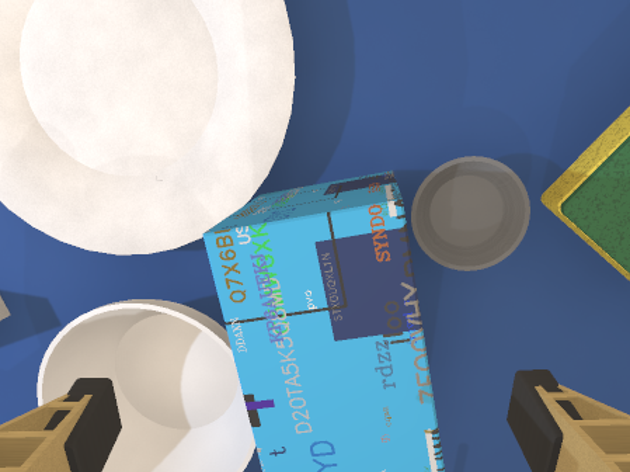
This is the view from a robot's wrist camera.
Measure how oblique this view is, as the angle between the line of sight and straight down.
~14°.
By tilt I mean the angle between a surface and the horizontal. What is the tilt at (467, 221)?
~0°.
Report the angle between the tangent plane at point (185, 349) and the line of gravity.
~90°.
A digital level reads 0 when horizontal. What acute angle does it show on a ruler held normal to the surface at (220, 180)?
~78°.
